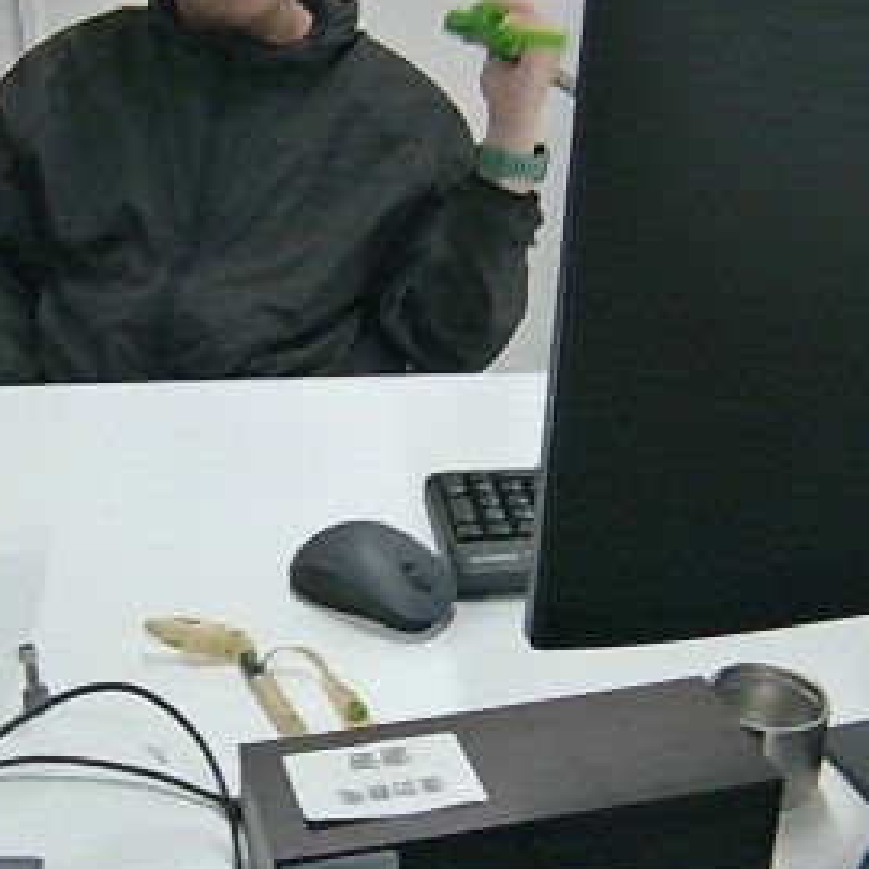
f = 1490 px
What's the physical length of the mouse? [centimetres] Reply in plain English.

It comes to about 9.5cm.

In three-dimensional space, how far apart are the mouse located at column 371, row 571 and the keyboard located at column 487, row 506? [centimetres] Reply in plain English.

About 11.9cm apart.

Tell me how far into the scene the keyboard sits, measured from the camera. [centimetres] Reply in plain English.

The keyboard sits about 96.4cm away.

Please report the distance between the lens and the mouse. [centimetres] Reply in plain English.

Its depth is about 88.6cm.

